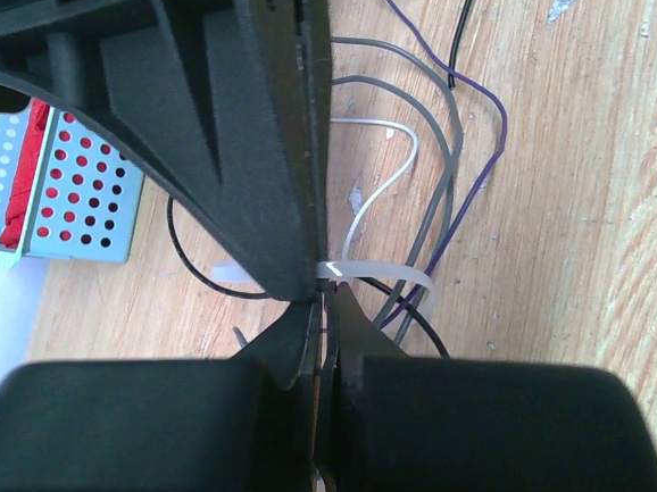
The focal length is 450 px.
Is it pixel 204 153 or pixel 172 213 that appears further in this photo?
pixel 172 213

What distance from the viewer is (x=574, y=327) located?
146 mm

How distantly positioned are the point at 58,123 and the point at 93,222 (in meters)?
0.079

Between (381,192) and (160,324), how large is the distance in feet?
0.672

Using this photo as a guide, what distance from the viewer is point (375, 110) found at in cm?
22.1

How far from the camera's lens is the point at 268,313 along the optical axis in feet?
0.817

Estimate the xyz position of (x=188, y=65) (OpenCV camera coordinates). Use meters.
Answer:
(-0.034, -0.043, 0.106)

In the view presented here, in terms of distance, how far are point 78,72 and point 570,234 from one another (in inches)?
6.29

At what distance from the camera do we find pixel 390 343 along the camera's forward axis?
9.1 centimetres

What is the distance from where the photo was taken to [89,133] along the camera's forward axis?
347 millimetres

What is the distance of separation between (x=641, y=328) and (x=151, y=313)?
307 mm

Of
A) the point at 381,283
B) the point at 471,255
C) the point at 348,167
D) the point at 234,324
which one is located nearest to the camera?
the point at 471,255

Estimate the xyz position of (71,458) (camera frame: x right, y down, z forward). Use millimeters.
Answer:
(-18, 15, 30)

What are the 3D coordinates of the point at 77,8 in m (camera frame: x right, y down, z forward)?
(-0.059, -0.056, 0.103)

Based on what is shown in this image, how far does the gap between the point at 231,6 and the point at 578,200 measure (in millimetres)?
126

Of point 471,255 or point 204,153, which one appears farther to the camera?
point 471,255

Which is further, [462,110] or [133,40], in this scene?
[462,110]

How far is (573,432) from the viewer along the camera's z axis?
0.031 m

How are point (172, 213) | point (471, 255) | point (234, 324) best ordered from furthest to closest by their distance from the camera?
1. point (172, 213)
2. point (234, 324)
3. point (471, 255)

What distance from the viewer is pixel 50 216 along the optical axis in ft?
1.080

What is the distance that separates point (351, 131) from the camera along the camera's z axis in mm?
230

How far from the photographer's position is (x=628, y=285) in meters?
0.139
